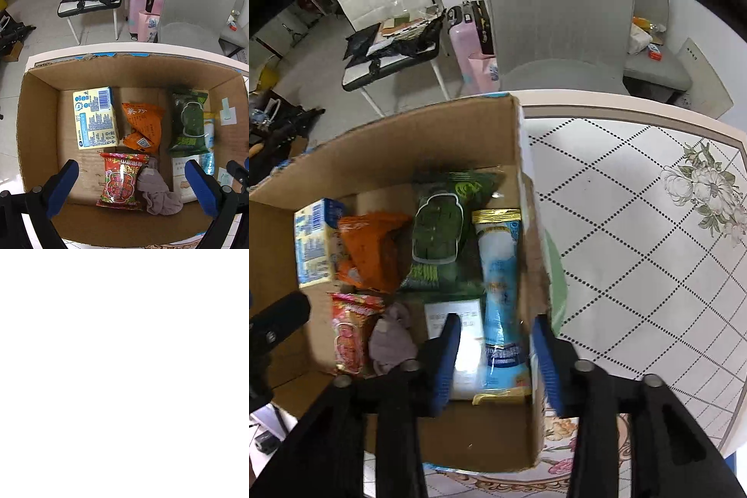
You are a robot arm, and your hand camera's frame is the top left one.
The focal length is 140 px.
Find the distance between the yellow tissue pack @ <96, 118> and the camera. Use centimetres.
19.9 centimetres
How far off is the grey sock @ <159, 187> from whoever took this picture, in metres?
0.203 metres
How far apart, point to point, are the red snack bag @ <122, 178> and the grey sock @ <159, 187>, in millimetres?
64 millimetres
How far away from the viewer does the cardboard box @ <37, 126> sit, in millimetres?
182 millimetres
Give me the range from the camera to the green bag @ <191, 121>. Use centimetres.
20.3 centimetres
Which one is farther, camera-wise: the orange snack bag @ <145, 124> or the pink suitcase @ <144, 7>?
The pink suitcase
